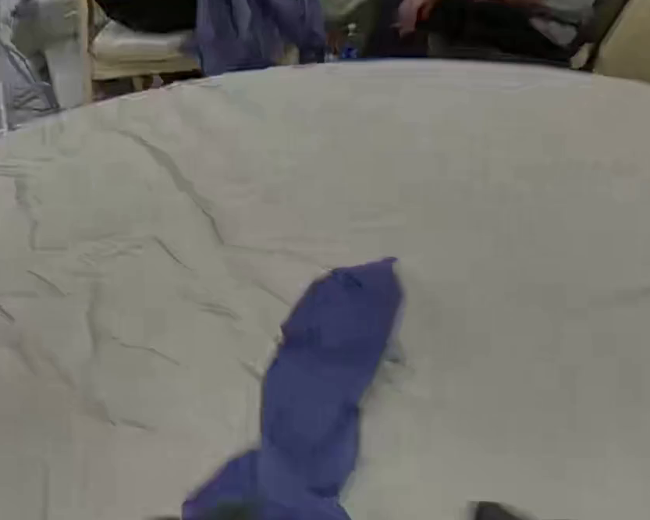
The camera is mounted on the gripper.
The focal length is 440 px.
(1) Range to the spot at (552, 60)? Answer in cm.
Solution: Maybe 103.7 centimetres.
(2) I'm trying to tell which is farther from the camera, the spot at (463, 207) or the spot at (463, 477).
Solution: The spot at (463, 207) sits farther back.
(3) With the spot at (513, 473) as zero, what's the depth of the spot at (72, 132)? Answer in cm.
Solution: It's 29.4 centimetres deeper.
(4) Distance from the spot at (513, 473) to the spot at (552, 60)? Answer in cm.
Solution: Estimated: 116.0 centimetres.
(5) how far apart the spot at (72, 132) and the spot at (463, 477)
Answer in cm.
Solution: Somewhere around 61.0 centimetres.
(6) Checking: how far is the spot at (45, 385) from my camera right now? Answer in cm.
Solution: It's roughly 28.9 centimetres from the lens.
